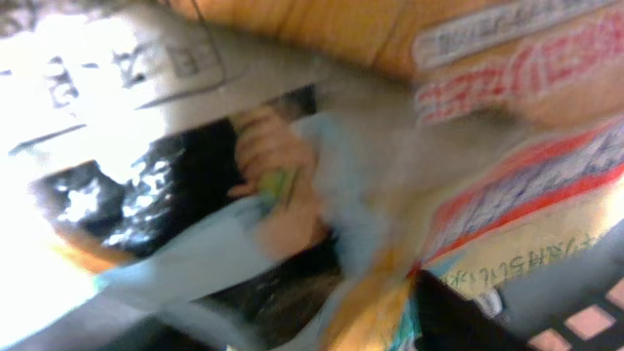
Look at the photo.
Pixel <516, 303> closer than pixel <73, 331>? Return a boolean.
False
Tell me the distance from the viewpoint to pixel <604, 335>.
Around 0.171 m
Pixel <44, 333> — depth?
Around 0.115 m
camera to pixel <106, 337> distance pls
Around 0.122 m
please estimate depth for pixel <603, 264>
Around 0.190 m
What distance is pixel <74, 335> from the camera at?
Around 0.119 m
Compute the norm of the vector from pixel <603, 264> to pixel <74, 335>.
Around 0.275 m
